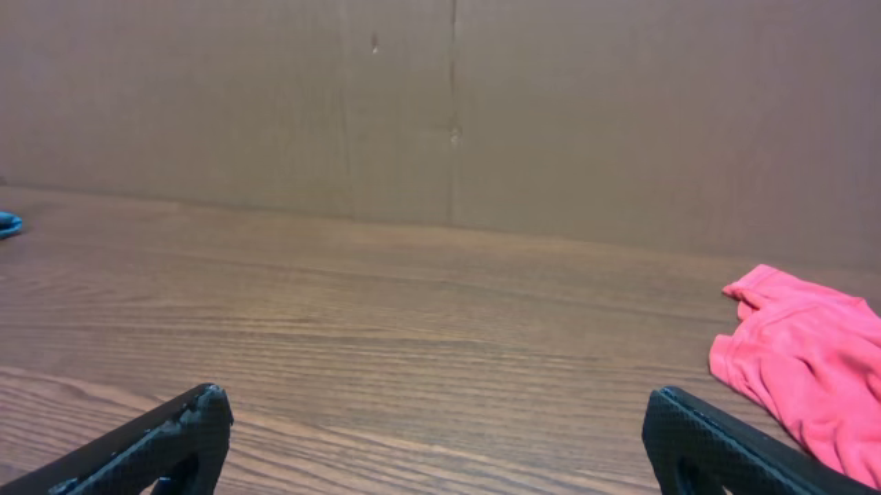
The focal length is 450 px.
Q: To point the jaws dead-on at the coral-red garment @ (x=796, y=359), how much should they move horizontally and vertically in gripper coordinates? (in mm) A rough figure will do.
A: right by 299 mm, down by 169 mm
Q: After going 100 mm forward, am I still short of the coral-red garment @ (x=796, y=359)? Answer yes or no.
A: yes
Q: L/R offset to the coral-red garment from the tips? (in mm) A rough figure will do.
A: right by 299 mm
